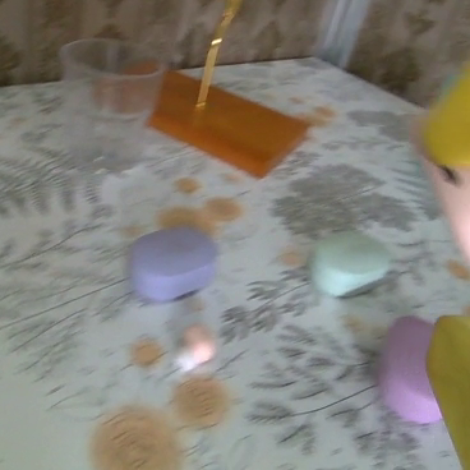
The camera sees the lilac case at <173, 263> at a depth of 29.6cm.
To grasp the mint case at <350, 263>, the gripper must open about 4.0cm.
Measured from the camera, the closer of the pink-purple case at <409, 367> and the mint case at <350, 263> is the pink-purple case.
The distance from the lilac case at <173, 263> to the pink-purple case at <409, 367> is 13.7cm.
